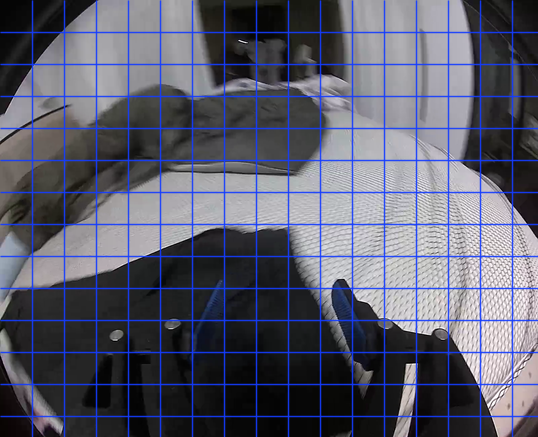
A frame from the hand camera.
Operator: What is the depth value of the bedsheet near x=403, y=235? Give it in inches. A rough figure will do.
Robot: 9
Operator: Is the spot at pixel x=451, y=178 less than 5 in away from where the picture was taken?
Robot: No.
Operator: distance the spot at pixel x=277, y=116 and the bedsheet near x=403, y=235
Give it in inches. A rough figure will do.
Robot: 24
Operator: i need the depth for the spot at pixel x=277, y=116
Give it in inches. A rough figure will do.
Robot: 26
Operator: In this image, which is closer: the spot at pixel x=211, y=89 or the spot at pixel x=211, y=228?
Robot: spot at pixel x=211, y=228
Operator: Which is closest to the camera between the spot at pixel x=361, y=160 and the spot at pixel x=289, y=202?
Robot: spot at pixel x=289, y=202
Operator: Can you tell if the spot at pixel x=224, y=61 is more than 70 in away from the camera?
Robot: Yes.
